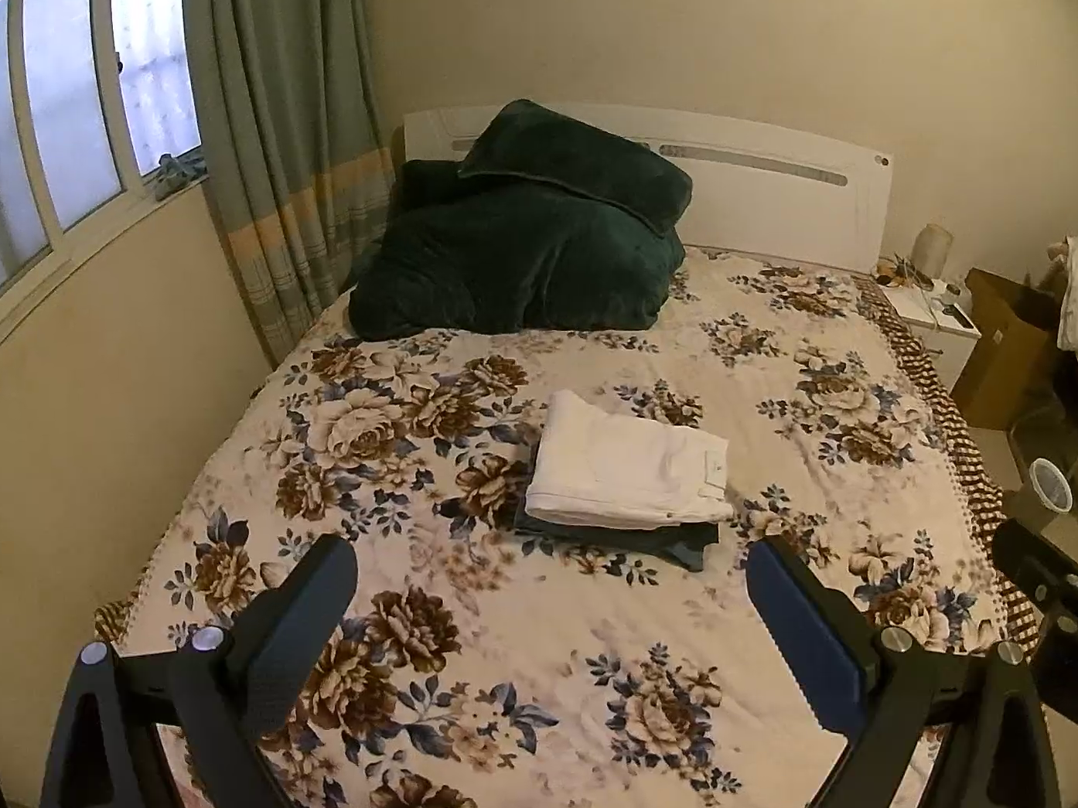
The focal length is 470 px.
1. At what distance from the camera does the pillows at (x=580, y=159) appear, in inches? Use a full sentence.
Seen from the camera, the pillows at (x=580, y=159) lies at a depth of 47.8 in.
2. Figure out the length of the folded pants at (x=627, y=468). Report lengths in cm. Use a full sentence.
Based on the photo, the length of the folded pants at (x=627, y=468) is estimated at 29.2 cm.
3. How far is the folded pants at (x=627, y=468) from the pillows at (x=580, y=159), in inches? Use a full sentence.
Going straight from the folded pants at (x=627, y=468) to the pillows at (x=580, y=159) covers 37.2 in.
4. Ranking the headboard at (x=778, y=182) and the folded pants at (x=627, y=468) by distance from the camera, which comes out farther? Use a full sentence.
Seen from the camera, of the headboard at (x=778, y=182) and the folded pants at (x=627, y=468) the further one is the headboard.
